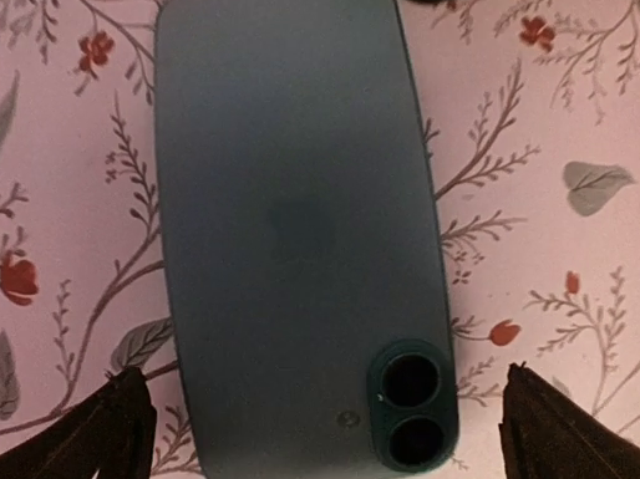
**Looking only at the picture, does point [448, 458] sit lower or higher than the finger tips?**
lower

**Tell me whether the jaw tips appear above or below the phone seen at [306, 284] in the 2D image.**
below

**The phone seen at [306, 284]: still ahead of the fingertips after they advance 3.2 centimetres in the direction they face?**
no

